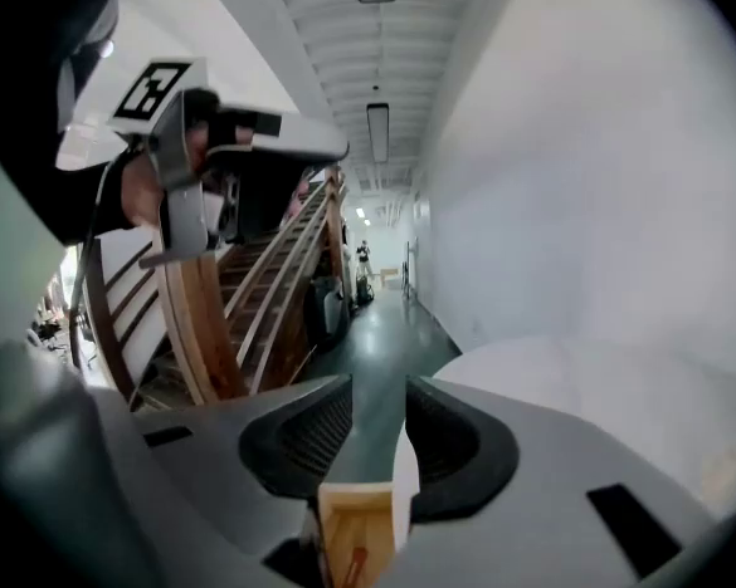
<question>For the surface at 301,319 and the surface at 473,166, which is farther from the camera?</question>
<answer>the surface at 301,319</answer>
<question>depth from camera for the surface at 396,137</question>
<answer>2.20 m</answer>
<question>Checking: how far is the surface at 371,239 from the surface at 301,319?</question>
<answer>2.70 m</answer>
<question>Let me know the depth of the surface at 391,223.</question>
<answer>3.71 m</answer>
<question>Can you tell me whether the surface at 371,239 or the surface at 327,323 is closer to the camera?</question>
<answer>the surface at 327,323</answer>
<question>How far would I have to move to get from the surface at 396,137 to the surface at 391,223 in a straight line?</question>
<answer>1.69 m</answer>
